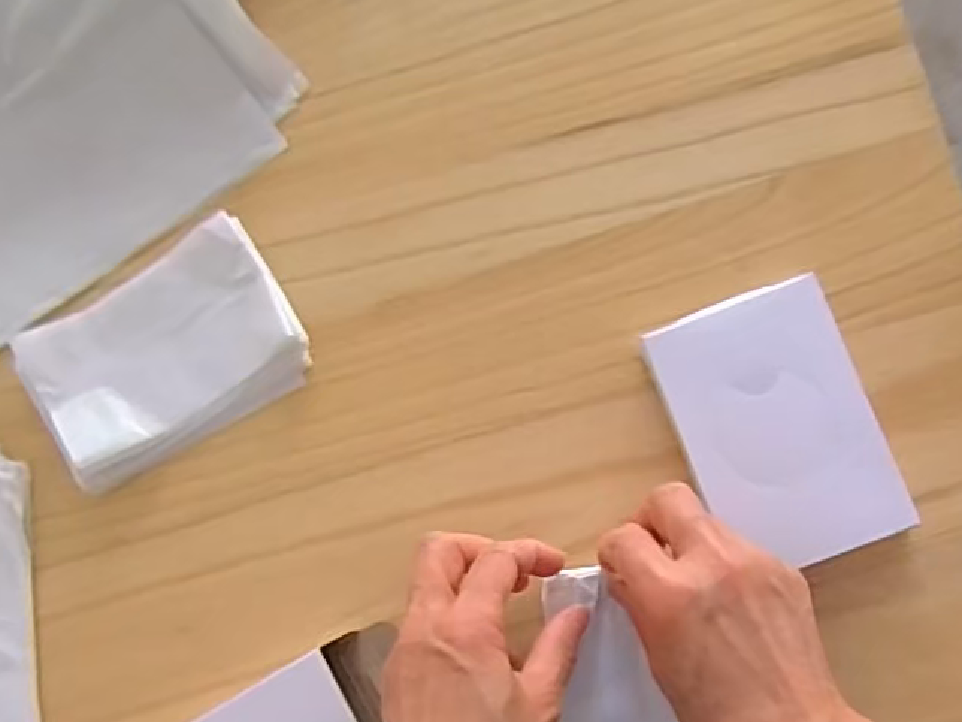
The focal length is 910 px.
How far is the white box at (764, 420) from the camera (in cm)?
42.5
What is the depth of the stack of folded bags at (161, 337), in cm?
45.1
